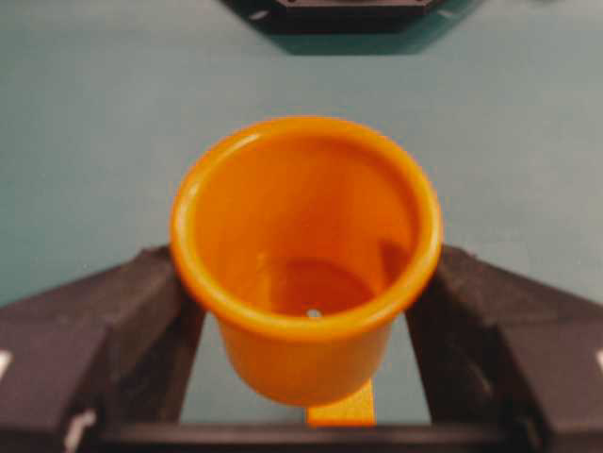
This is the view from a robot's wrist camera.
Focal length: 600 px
The distance between the lens and the spot at pixel [360, 99] is 13.5 inches.
In camera coordinates, the spot at pixel [283, 253] has a depth of 6.3 inches.
Measured from the camera, the farther of the spot at pixel [284, 19] and the spot at pixel [404, 290] is the spot at pixel [284, 19].
